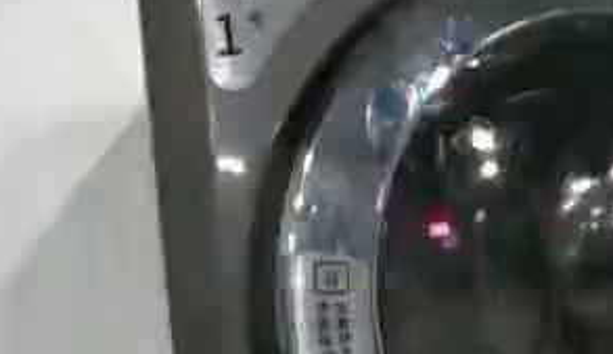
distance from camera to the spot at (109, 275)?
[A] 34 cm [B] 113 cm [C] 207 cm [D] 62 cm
B
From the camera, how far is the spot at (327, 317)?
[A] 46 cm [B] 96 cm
A
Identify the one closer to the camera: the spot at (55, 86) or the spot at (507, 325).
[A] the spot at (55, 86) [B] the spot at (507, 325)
B
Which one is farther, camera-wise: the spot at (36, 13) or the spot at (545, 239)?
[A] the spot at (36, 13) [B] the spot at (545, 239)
A
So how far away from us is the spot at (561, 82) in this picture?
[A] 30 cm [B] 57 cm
B
